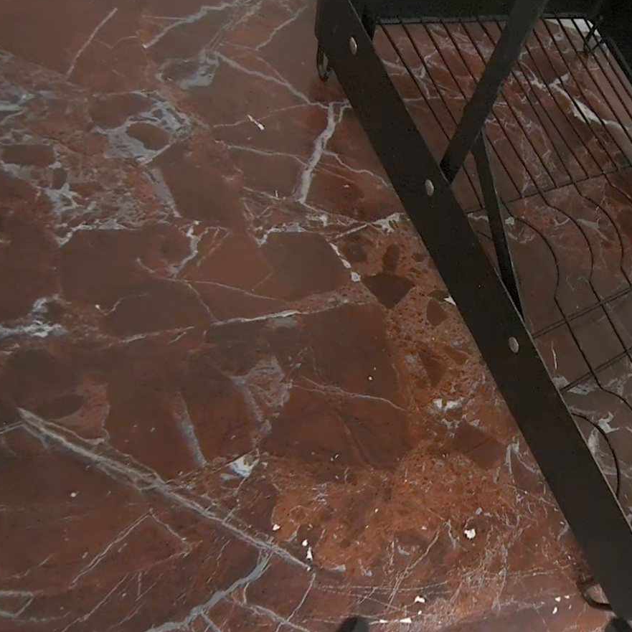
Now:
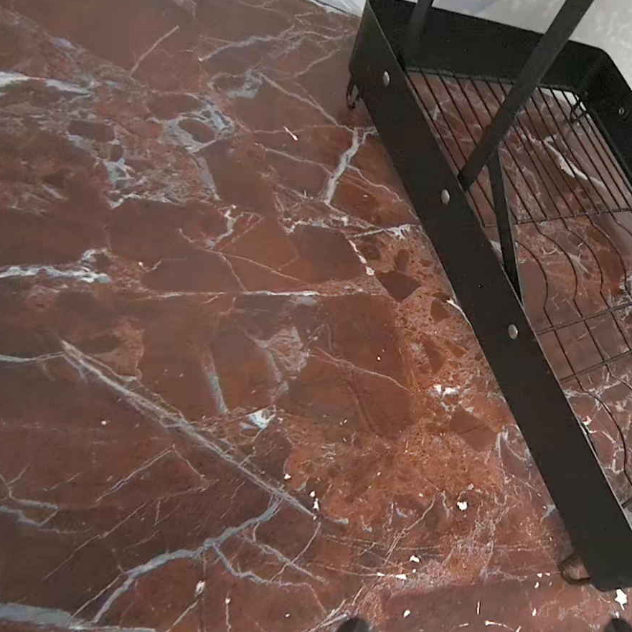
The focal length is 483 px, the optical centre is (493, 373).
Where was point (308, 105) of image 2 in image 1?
[274, 83]
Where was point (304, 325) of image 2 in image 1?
[284, 351]
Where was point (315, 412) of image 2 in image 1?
[302, 450]
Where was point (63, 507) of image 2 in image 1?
[38, 593]
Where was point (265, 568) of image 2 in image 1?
[259, 631]
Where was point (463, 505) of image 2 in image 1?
[470, 533]
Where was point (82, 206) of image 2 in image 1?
[26, 249]
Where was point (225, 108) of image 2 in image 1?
[178, 103]
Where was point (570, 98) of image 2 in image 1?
[582, 26]
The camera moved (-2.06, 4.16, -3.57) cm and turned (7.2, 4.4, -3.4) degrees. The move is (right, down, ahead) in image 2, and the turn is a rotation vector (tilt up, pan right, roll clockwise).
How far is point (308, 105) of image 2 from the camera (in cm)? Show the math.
Match in image 1: (274, 83)
Lens distortion: small, but non-square pixels can throw off triangulation
Depth by eye ≈ 36.4 cm
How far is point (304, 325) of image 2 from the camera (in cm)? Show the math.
Match in image 1: (284, 351)
Lens distortion: small
Without the rotation = (284, 351) rotated by (-7.2, -4.4, 3.4) degrees = (238, 398)
Shift in y = 398 - 325 = 73 px
Pixels from centre = 398 - 373 = 25 px
Depth = (focal length · move down - pixels from centre · move ahead) / shift = (483 · 4.16 - 25 · (-3.57)) / 73 = (2009.28 - (-89.25)) / 73 = 2098.53 / 73 = 28.7 cm
